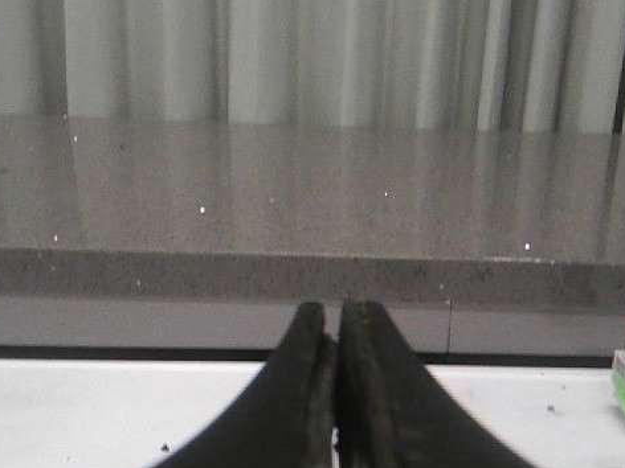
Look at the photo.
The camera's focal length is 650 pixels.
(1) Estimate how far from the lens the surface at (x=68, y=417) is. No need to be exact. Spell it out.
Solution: forty-seven centimetres
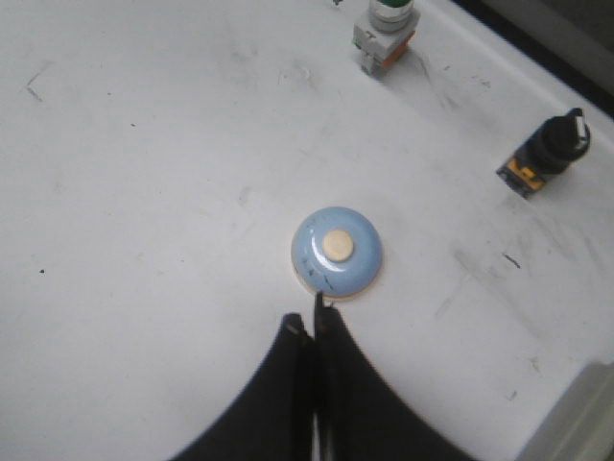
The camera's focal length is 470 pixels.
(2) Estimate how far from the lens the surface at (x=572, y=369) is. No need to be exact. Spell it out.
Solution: thirty-one centimetres
